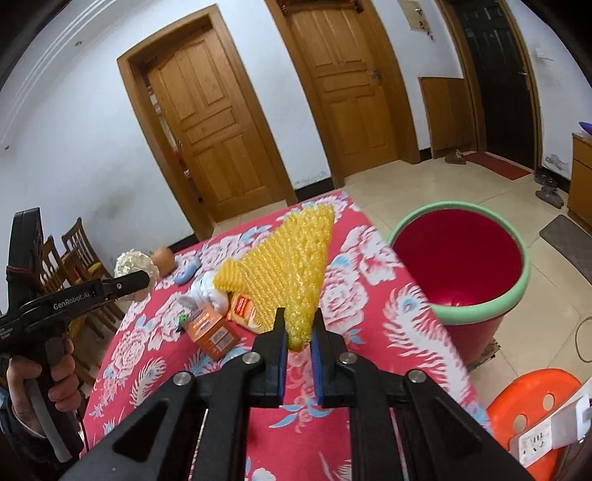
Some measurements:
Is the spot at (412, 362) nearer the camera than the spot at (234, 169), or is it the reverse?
The spot at (412, 362).
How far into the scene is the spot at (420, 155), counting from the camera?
191cm.
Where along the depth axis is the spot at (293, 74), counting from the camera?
137cm.
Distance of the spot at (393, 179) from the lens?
178cm.
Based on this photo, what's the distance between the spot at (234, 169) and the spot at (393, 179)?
145cm.
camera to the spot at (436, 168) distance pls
172cm.
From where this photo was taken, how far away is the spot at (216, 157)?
190cm.
